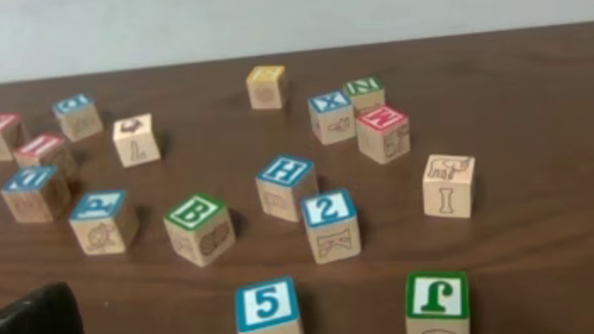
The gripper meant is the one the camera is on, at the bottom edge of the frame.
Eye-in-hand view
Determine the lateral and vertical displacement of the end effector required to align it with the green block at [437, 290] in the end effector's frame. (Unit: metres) Right 0.041 m, then down 0.114 m
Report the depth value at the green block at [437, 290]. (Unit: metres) Roughly 0.272 m
